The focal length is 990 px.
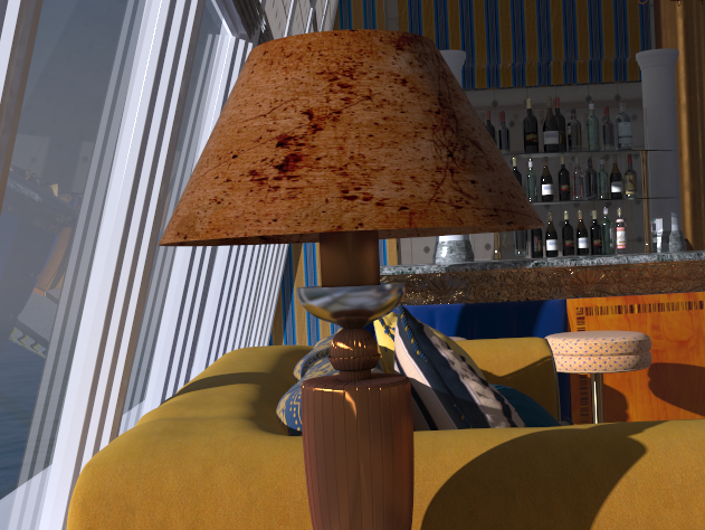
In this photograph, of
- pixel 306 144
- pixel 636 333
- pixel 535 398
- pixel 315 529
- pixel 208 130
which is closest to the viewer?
pixel 306 144

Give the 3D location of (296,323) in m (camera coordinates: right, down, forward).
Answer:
(-0.61, 0.64, 10.71)

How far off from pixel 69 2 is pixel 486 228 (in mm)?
21165

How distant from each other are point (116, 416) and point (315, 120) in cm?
241

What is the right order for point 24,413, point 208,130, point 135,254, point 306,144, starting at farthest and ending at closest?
1. point 24,413
2. point 208,130
3. point 135,254
4. point 306,144

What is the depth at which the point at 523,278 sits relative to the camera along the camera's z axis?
403 centimetres

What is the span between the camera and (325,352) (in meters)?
2.22

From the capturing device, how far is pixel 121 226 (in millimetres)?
3152

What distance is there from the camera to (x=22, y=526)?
2.78m

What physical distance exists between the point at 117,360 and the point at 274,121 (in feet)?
7.56

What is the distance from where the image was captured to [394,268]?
4.10 m

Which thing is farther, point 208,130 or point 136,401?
point 136,401

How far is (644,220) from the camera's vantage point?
5.50m

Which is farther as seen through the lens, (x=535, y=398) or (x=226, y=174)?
(x=535, y=398)

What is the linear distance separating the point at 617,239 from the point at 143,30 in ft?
11.5

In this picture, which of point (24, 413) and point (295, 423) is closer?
point (295, 423)

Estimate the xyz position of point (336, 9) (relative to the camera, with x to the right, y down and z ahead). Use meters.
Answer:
(-0.17, -2.75, 10.71)

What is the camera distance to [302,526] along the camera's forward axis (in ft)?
4.22

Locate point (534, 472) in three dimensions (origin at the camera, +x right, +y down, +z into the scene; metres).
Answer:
(0.24, 0.28, 1.32)

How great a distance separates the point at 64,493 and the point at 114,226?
34.4 inches

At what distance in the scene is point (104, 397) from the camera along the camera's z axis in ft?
10.4

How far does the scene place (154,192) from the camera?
3.18 metres

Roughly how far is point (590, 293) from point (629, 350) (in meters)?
0.62
